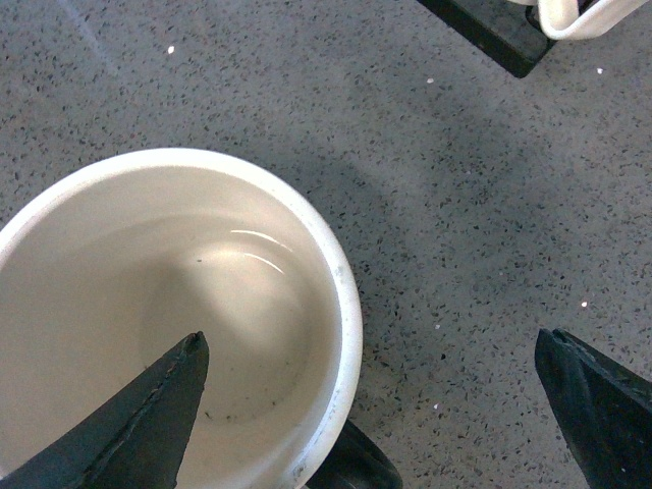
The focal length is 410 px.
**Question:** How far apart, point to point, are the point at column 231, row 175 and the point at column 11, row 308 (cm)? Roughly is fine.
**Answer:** roughly 7 cm

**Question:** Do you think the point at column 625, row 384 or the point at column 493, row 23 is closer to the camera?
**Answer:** the point at column 625, row 384

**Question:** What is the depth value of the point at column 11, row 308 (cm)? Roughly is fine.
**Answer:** roughly 11 cm

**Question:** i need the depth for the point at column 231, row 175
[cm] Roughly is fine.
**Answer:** roughly 11 cm

